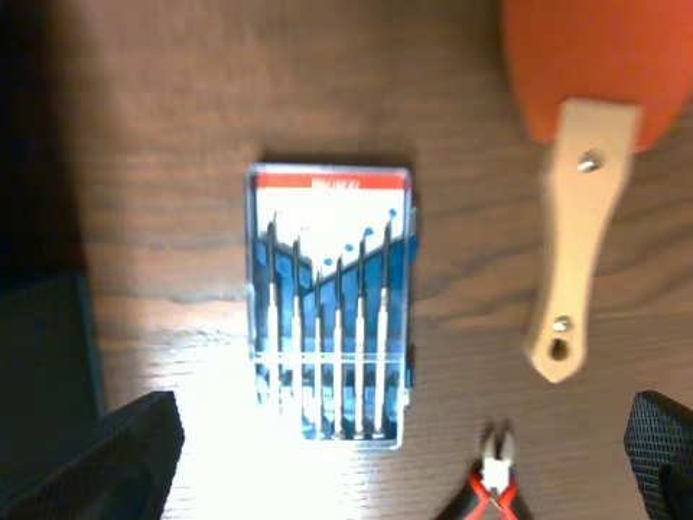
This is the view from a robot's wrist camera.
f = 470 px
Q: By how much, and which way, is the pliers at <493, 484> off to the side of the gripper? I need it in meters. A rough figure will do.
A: 0.05 meters right
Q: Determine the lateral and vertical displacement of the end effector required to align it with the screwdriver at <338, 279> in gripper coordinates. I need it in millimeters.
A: 29 millimeters left, then 28 millimeters down
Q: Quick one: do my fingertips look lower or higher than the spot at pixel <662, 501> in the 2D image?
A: higher
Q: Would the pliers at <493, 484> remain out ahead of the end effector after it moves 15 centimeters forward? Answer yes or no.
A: no
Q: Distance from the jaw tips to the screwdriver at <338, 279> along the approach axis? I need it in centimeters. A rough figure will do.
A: 12 centimeters
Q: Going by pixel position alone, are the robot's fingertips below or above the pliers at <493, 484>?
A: above
